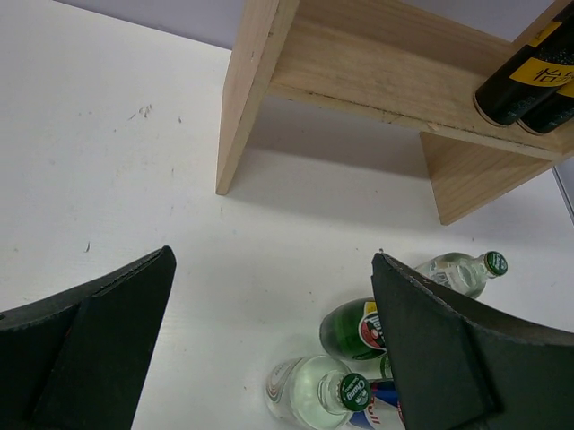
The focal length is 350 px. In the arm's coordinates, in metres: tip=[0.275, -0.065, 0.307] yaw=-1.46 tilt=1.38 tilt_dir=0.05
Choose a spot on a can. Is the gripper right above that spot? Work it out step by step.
Can: pixel (541, 67)
Going straight down, the gripper lands at: (192, 348)
Gap right in the picture: about 0.262 m
Gap up in the picture: about 0.233 m
Picture right, in the arm's axes = (cos(yaw), sin(yaw)) = (cos(-1.46), sin(-1.46)) = (0.111, -0.994)
Picture up, in the arm's axes = (-sin(yaw), cos(yaw)) = (0.994, 0.111)
Move = gap right * picture right + gap up * picture up = 0.262 * (0.111, -0.994) + 0.233 * (0.994, 0.111) = (0.261, -0.235) m
Target = tip + move = (0.275, -0.065) + (0.261, -0.235) = (0.536, -0.300) m
Distance to move = sqrt(0.261^2 + (-0.235)^2) = 0.351 m
Lined up (within 0.02 m)? 0.351 >= 0.02, so no
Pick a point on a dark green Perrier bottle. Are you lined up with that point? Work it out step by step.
Dark green Perrier bottle: pixel (350, 331)
Going straight down, the gripper lands at: (192, 348)
Gap right in the picture: about 0.156 m
Gap up in the picture: about 0.016 m
Picture right, in the arm's axes = (cos(yaw), sin(yaw)) = (cos(-1.46), sin(-1.46)) = (0.111, -0.994)
Picture up, in the arm's axes = (-sin(yaw), cos(yaw)) = (0.994, 0.111)
Move = gap right * picture right + gap up * picture up = 0.156 * (0.111, -0.994) + 0.016 * (0.994, 0.111) = (0.033, -0.153) m
Target = tip + move = (0.275, -0.065) + (0.033, -0.153) = (0.308, -0.218) m
Distance to move = sqrt(0.033^2 + (-0.153)^2) = 0.157 m
Lined up (within 0.02 m)? 0.157 >= 0.02, so no
